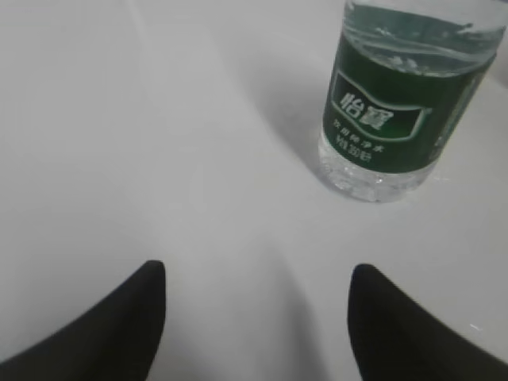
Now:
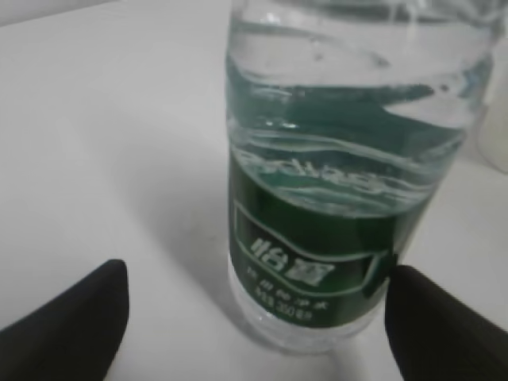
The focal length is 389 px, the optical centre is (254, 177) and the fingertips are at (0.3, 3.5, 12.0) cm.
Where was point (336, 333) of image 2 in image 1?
[388, 181]
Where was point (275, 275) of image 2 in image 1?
[352, 122]
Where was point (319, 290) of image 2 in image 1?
[379, 134]
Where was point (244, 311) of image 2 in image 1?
[324, 165]
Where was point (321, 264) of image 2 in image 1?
[384, 111]
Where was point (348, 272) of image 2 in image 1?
[402, 122]
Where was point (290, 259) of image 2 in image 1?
[365, 107]
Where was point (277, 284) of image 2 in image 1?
[352, 130]
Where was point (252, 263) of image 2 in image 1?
[339, 115]
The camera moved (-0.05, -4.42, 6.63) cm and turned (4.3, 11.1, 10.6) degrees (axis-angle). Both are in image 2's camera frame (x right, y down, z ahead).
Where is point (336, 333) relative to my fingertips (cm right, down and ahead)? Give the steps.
Same point in image 1: (388, 181)
Lens distortion: small
With the camera's turn undone = (388, 181) rotated by (-4.3, -11.1, -10.6) degrees = (310, 192)
Shift in y = 192 - 333 = -141 px
Pixels from centre = 192 - 177 = 15 px
Depth = (focal length * move down - pixels from centre * move ahead) / shift = (389 * (-4.42) - 15 * 6.63) / (-141) = (-1719.38 - 99.45) / (-141) = -1818.83 / (-141) = 12.9 cm
Right of the camera = (x - centre x) * depth / focal length = (336 - 254) * 12.9 / 389 = 2.7 cm
Down from the camera = (y - centre y) * depth / focal length = (333 - 177) * 12.9 / 389 = 5.2 cm
From the fingertips = (right, down, depth) - fingertips = (2.7, 5.2, 12.9) - (0.3, 3.5, 12.0) = (2.4, 1.7, 0.9) cm
Is that point where the fingertips would close? maybe
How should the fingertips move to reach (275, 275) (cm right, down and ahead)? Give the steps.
Same point in image 1: (352, 122)
Lens distortion: small
With the camera's turn undone = (352, 122) rotated by (-4.3, -11.1, -10.6) degrees = (266, 143)
Shift in y = 143 - 275 = -132 px
Pixels from centre = 143 - 177 = -34 px
Depth = (focal length * move down - pixels from centre * move ahead) / shift = (389 * (-4.42) - (-34) * 6.63) / (-132) = (-1719.38 - (-225.42)) / (-132) = -1493.96 / (-132) = 11.3 cm
Right of the camera = (x - centre x) * depth / focal length = (275 - 254) * 11.3 / 389 = 0.6 cm
Down from the camera = (y - centre y) * depth / focal length = (275 - 177) * 11.3 / 389 = 2.8 cm
From the fingertips = (right, down, depth) - fingertips = (0.6, 2.8, 11.3) - (0.3, 3.5, 12.0) = (0.3, -0.7, -0.7) cm
Is that point where the fingertips would close? yes
